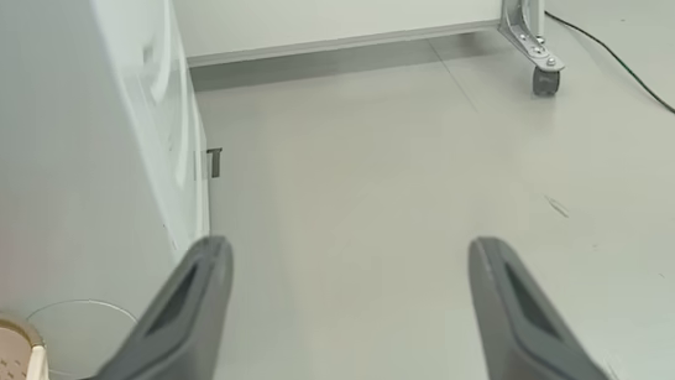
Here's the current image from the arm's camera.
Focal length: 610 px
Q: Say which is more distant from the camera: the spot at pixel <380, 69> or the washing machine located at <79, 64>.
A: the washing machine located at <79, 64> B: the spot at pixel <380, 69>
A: B
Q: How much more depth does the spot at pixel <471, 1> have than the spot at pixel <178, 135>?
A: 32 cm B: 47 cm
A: B
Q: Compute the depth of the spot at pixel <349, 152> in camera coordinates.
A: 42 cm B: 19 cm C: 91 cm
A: C
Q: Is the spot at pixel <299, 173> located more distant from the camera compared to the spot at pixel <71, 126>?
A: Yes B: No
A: A
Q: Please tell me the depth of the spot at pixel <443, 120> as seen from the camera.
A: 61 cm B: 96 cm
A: B
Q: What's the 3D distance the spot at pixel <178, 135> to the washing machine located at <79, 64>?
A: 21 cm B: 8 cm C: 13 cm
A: A
